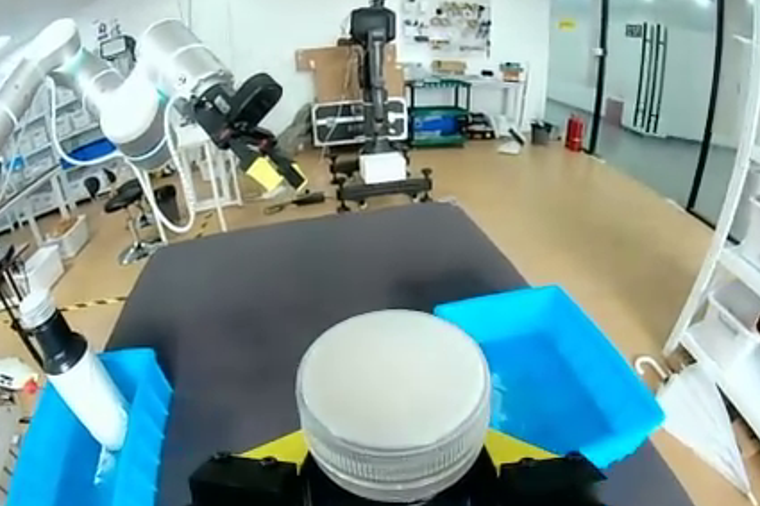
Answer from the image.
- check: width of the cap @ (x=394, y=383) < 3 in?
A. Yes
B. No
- A
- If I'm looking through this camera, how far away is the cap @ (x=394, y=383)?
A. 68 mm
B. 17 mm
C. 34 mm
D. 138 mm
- A
